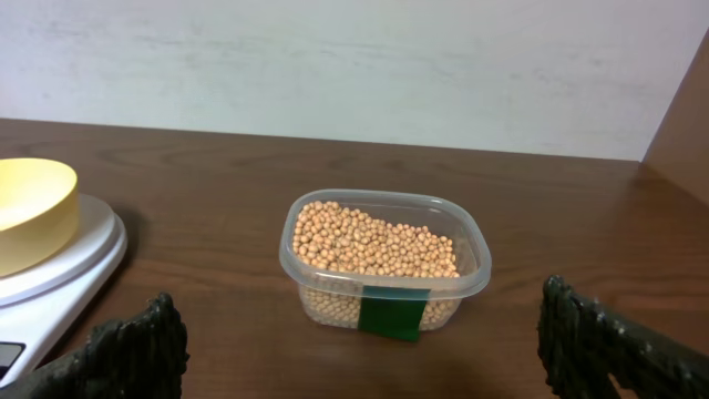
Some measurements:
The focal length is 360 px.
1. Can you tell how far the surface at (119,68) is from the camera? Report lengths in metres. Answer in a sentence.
Relative to the camera, the surface at (119,68) sits at a depth of 0.542 metres.
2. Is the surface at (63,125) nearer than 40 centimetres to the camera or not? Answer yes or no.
No
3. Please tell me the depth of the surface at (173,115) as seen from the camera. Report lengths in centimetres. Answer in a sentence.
Measured from the camera, the surface at (173,115) is 58.2 centimetres away.
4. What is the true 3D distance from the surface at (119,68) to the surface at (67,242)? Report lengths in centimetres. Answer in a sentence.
The segment joining the surface at (119,68) and the surface at (67,242) has a length of 36.6 centimetres.
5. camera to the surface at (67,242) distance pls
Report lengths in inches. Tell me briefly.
The surface at (67,242) is at a depth of 11.4 inches.
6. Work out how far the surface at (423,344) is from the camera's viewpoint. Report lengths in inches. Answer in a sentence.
The distance between the lens and the surface at (423,344) is 11.3 inches.
